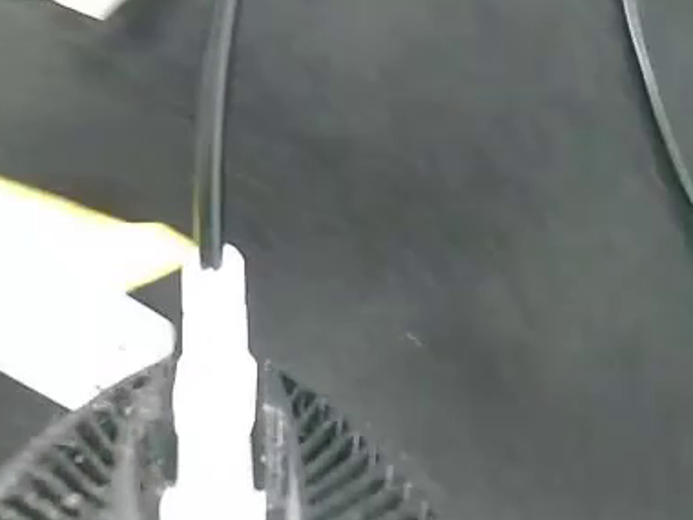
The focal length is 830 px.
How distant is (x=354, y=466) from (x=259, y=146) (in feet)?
0.438

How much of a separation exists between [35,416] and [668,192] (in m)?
0.187

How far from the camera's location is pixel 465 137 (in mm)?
232

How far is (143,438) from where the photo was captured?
10.6 cm

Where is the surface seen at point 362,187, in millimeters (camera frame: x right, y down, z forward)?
(4, -20, 228)

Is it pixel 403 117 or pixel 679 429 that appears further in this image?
pixel 679 429

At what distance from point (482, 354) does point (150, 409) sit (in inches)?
5.72

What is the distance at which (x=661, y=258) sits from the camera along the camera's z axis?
0.247 meters

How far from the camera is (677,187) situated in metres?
0.245

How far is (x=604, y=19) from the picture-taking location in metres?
0.235

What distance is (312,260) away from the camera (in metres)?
0.228

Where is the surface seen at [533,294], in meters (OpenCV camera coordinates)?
(0.052, 0.010, 0.241)

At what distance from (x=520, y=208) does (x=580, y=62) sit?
4.2 centimetres

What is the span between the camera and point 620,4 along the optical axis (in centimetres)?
23.5

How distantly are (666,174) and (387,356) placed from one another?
0.306 ft

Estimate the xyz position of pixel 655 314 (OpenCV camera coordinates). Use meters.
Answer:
(0.088, 0.016, 0.249)

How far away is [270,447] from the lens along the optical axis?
0.113 metres

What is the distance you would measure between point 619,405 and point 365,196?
0.097m

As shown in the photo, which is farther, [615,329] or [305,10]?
[615,329]

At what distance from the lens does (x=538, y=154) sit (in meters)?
0.236
